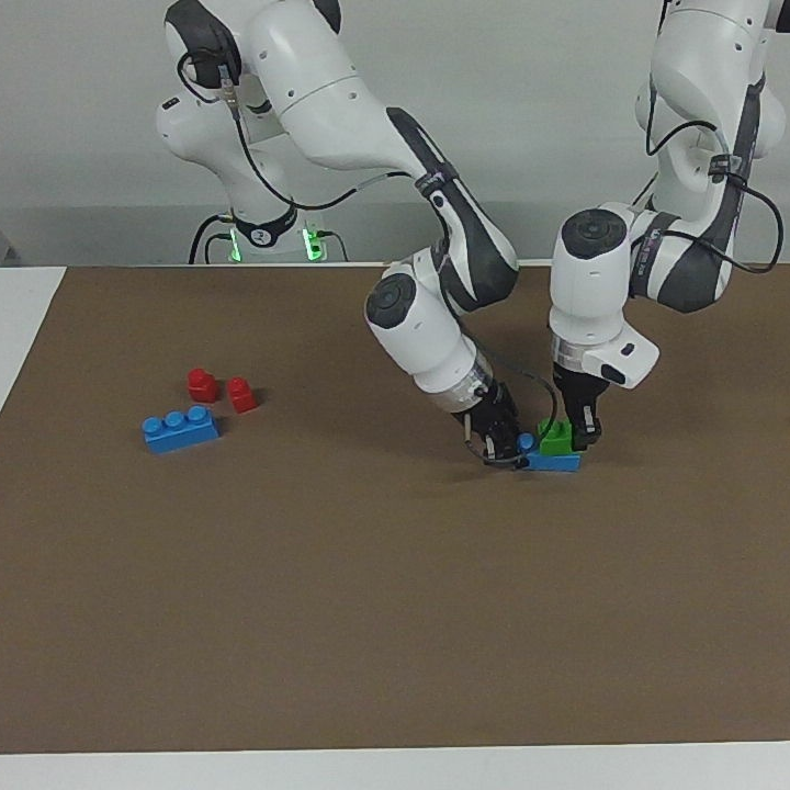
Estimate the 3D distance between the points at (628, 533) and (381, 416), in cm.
40.8
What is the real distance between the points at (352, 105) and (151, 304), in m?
0.616
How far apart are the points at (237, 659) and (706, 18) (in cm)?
92.5
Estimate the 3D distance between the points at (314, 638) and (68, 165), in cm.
154.1
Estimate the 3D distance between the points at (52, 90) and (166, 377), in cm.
99.9
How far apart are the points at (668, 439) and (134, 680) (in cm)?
79.1
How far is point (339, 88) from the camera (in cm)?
75.4
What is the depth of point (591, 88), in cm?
164.7
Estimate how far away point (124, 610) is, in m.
0.866
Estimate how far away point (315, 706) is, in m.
0.806
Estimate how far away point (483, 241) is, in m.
0.795
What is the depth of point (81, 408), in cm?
104.3
